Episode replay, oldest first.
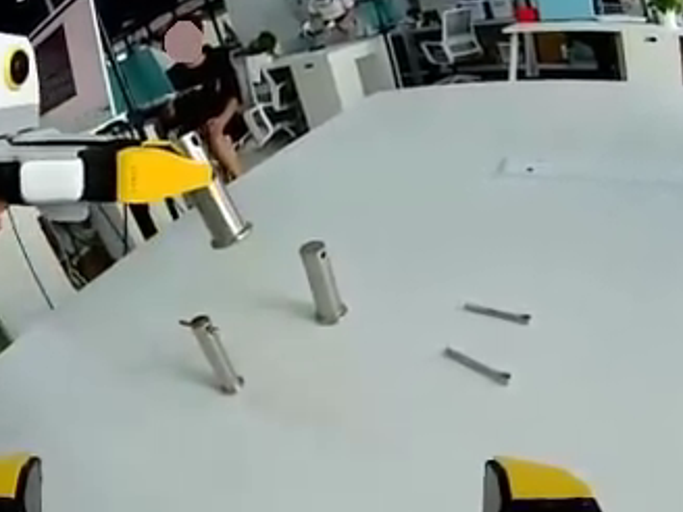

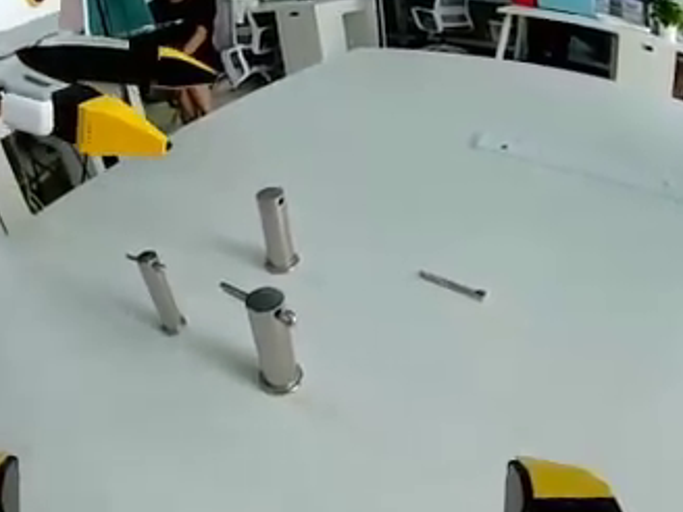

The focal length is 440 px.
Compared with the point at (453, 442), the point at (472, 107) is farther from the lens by 43.1 cm.
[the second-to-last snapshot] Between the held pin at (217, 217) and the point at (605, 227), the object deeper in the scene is the point at (605, 227).
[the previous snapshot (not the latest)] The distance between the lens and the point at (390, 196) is 53.0 cm.
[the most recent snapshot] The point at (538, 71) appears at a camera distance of 85.5 cm.
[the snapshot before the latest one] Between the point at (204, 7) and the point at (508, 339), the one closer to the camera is the point at (508, 339).
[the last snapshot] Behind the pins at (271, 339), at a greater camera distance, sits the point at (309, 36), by 300.5 cm.
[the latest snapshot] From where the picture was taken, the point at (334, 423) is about 22.6 cm away.
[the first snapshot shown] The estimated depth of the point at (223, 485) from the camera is 22.6 cm.
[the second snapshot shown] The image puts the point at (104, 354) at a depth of 26.9 cm.
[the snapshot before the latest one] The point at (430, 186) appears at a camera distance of 53.4 cm.
